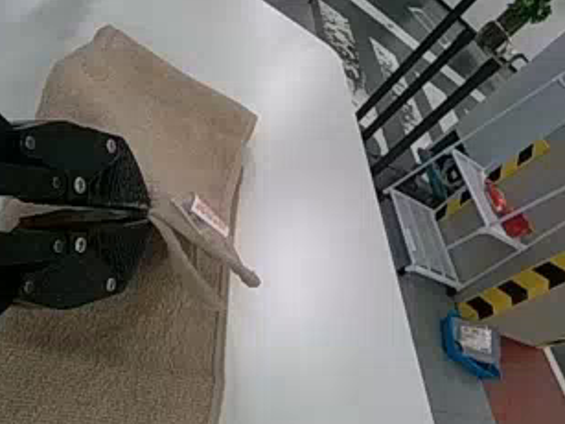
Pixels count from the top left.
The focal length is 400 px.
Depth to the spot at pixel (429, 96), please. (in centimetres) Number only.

422.2

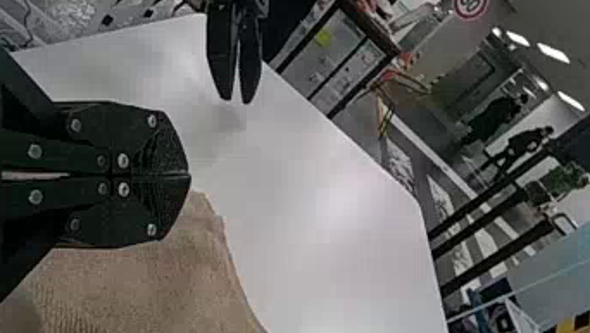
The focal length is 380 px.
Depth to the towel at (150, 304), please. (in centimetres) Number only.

24.6

